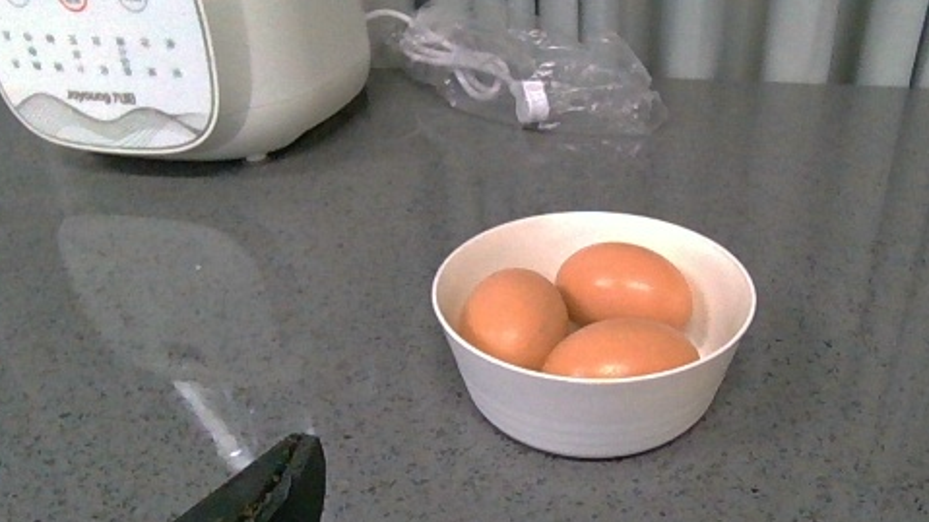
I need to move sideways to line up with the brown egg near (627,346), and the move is 13 millimetres to the right.
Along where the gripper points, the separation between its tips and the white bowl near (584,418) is 120 millimetres.
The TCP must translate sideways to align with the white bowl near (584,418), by 1 millimetre to the left.
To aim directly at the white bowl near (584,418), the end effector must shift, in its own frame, down.
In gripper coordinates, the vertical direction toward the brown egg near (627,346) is down.
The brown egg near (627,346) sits 258 millimetres from the camera.
